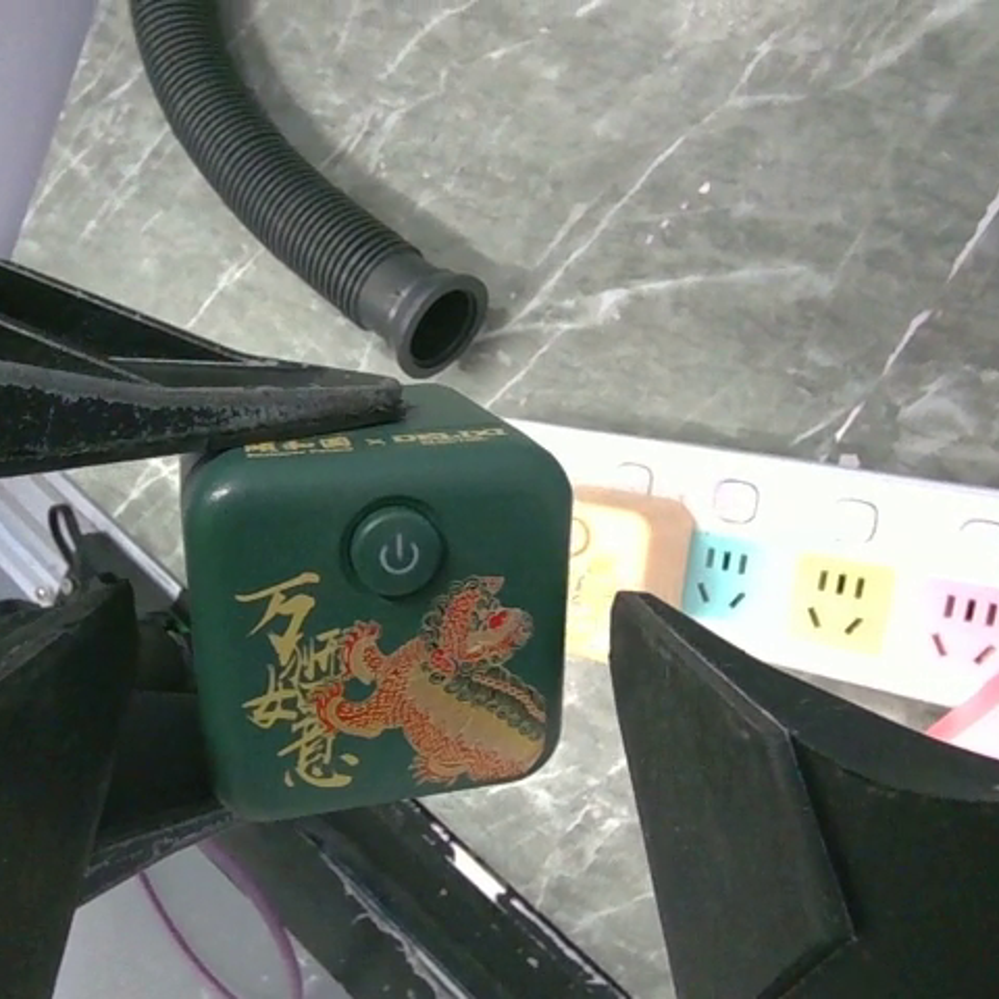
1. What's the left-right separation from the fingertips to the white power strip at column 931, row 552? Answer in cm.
Right: 18.9cm.
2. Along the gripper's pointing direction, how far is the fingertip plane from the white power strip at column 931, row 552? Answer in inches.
4.3in.
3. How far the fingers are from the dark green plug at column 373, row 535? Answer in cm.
2.8cm.
